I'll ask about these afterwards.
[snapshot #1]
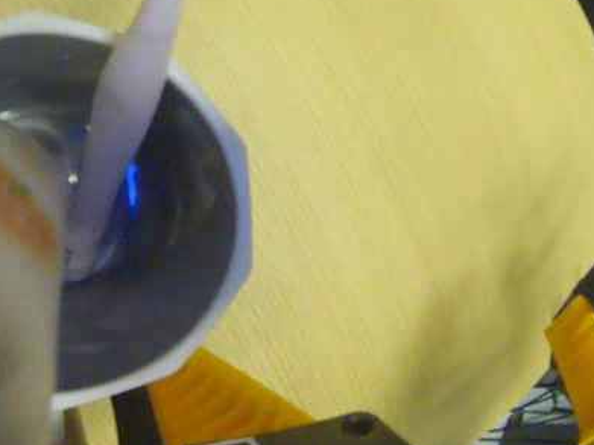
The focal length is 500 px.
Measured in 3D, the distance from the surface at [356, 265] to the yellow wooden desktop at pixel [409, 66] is 12.6 centimetres.
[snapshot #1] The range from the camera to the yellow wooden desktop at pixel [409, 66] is 26.8 centimetres.
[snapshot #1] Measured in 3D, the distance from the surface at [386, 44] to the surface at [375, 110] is 4.6 centimetres.
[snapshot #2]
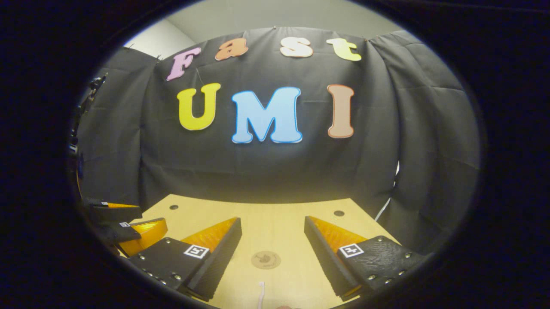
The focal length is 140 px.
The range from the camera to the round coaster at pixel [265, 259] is 29.8 centimetres.
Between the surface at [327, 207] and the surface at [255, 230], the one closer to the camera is the surface at [255, 230].
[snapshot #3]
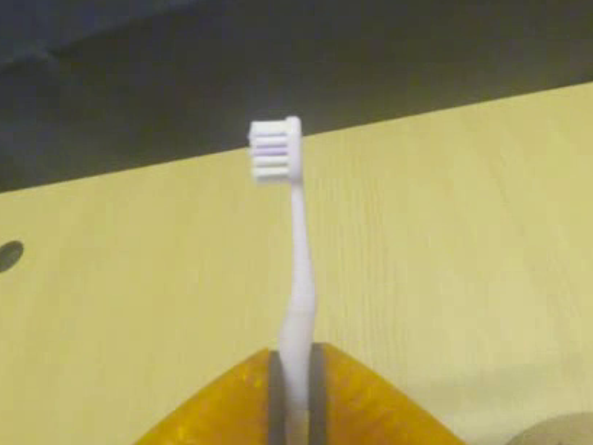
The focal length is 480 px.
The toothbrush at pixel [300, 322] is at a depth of 15.0 centimetres.
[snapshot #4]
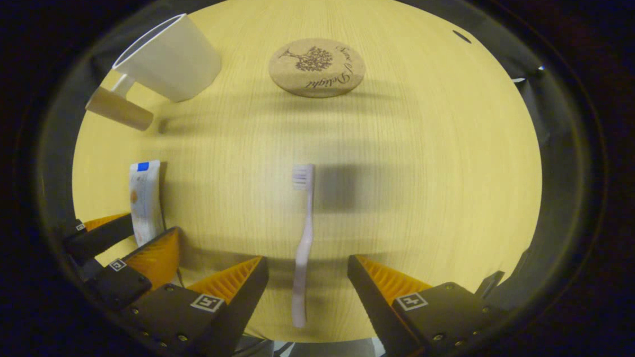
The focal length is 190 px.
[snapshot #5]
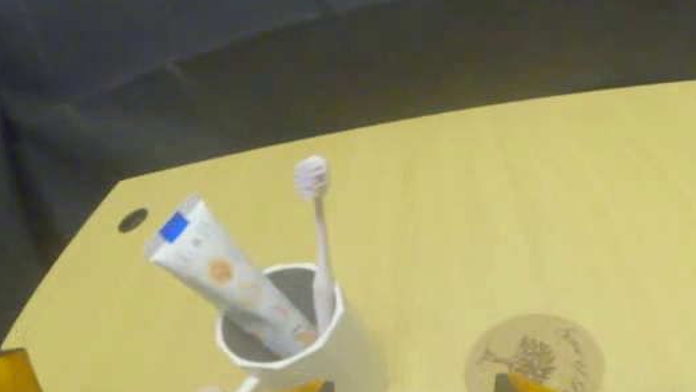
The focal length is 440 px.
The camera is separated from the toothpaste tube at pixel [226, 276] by 18.2 centimetres.
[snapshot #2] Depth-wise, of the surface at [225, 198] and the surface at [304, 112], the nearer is the surface at [304, 112].
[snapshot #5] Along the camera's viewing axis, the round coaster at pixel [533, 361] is 24.5 centimetres out.
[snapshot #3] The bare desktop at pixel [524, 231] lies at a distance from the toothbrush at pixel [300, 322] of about 25.1 centimetres.
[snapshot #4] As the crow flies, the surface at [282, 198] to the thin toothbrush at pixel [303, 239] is 4.2 centimetres.
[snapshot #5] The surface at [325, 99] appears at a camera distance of 62.6 centimetres.
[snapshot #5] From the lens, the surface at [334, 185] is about 51.3 centimetres away.
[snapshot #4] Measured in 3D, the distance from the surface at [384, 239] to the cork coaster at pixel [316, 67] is 19.1 centimetres.
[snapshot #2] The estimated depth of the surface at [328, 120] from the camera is 64.0 centimetres.
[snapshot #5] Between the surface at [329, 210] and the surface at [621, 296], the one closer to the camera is the surface at [621, 296].
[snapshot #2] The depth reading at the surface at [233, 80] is 63.3 centimetres.
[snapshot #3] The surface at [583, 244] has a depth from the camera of 30.1 centimetres.
